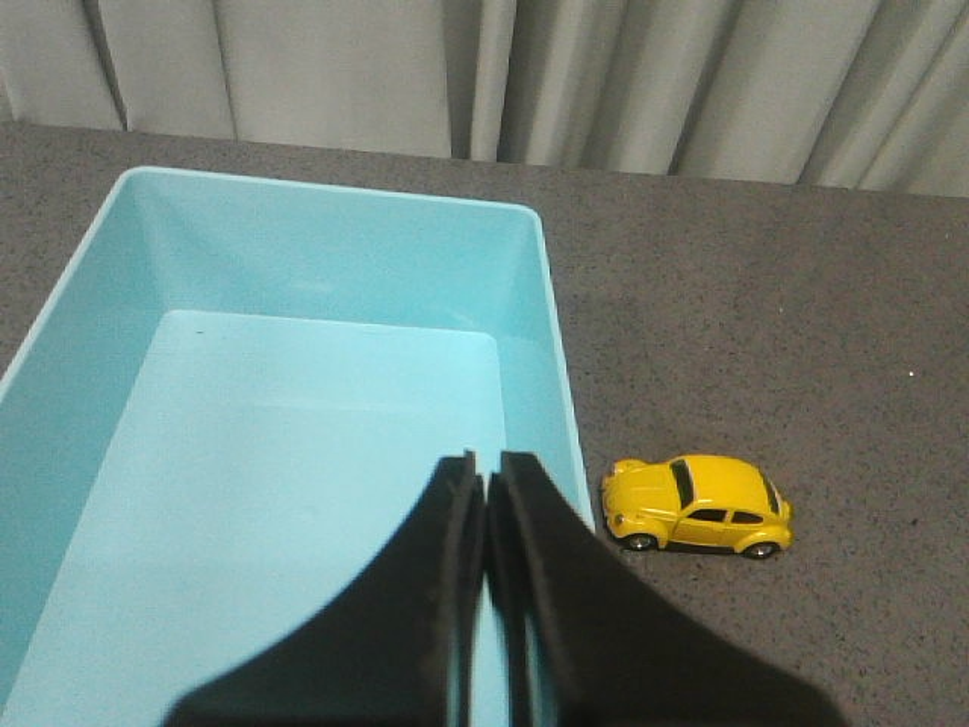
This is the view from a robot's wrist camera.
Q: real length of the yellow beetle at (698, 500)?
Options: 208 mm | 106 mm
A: 106 mm
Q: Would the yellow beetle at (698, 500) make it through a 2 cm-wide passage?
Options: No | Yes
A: No
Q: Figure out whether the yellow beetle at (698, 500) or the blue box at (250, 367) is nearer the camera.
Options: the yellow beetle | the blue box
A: the yellow beetle
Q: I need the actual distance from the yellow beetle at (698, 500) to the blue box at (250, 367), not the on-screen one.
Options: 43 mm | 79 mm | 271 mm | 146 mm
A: 271 mm
